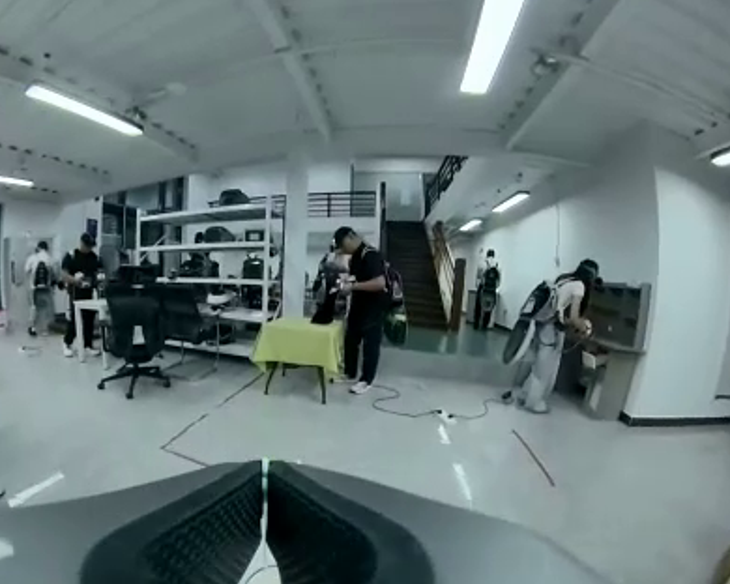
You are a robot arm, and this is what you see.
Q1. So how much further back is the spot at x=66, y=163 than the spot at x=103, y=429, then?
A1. 1.50 metres, approximately.

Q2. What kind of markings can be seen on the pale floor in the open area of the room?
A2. The floor has thin straight lines marked on it, including a red one on the right.

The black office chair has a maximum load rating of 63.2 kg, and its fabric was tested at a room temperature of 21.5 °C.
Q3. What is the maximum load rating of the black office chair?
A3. The black office chair has a maximum load rating of 63.2 kg.

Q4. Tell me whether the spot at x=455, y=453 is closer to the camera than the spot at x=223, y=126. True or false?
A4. True

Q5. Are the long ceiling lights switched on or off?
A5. Switched on

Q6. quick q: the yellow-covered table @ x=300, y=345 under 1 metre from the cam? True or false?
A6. False

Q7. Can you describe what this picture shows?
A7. It shows a wide-angle view of a bright indoor workspace where several people wearing backpacks stand near tables, shelves and a staircase.

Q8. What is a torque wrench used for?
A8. A torque wrench is used to tighten nuts and bolts to a specific torque.

